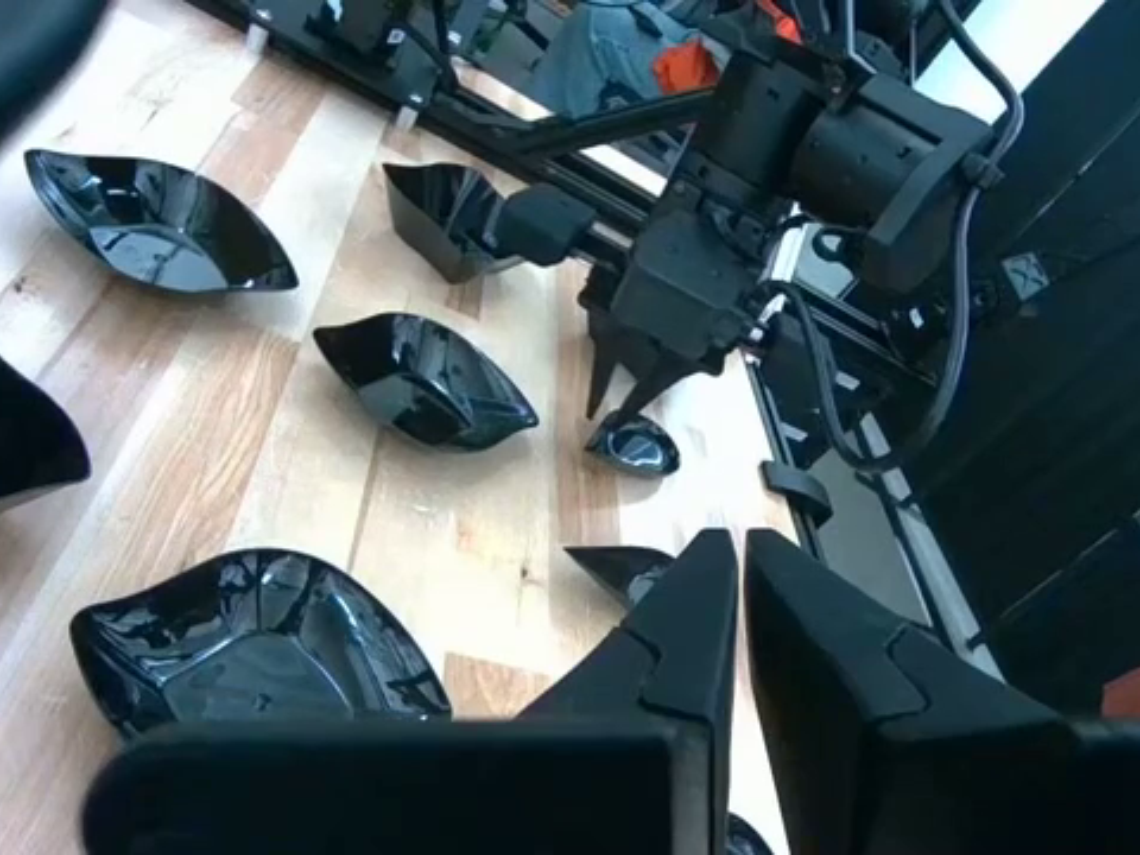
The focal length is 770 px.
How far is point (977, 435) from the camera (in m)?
2.45
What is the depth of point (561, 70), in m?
2.16
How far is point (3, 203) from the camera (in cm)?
32.8
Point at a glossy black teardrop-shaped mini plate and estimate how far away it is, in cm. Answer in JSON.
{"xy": [153, 217], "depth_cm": 34.9}
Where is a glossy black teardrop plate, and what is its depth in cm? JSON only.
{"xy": [433, 388], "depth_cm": 36.4}
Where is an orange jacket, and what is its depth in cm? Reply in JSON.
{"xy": [680, 60], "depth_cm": 193.5}
